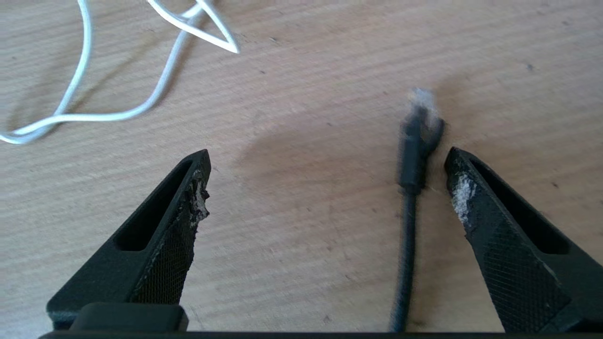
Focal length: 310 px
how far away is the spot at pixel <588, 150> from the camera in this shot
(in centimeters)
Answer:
12 cm.
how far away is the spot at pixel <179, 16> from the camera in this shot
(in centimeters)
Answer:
16 cm.
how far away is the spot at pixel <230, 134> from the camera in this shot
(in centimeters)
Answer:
14 cm.
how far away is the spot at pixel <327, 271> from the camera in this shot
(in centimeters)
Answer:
13 cm.
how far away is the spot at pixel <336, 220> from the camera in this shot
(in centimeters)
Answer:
13 cm.
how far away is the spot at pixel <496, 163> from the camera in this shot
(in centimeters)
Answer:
13 cm.
